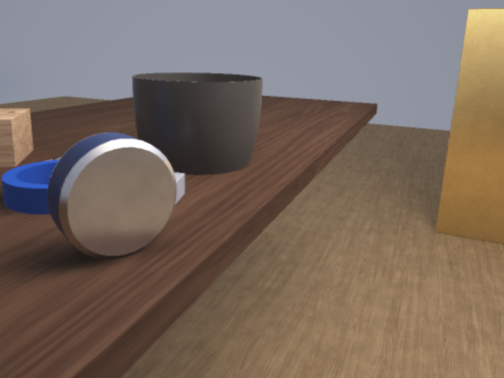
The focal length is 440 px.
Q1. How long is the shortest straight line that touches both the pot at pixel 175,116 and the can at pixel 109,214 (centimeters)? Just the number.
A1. 15.0

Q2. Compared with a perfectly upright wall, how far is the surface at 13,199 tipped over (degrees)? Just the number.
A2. 0

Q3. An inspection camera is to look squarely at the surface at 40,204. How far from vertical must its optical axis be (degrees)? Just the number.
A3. 90

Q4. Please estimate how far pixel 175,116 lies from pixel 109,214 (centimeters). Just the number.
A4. 21.2

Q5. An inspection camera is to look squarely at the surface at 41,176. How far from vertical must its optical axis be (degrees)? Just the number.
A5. 90

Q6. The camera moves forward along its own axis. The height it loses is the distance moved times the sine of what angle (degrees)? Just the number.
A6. 18

